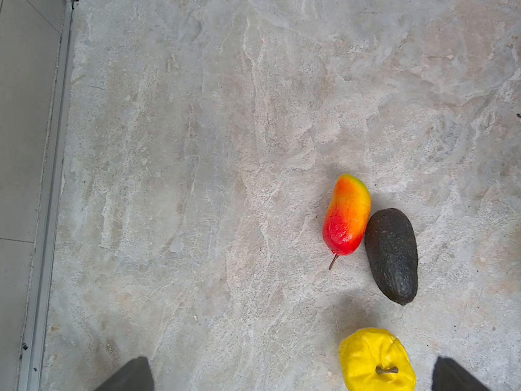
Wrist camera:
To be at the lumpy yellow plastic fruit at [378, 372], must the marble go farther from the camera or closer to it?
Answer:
closer
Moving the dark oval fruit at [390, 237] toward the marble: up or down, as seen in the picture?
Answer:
up
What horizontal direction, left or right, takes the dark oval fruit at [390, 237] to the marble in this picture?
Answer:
right
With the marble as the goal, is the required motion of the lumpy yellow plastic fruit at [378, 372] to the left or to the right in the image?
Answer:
right
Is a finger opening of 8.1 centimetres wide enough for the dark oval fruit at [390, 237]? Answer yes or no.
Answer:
yes
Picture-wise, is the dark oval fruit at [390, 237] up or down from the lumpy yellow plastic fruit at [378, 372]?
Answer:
up
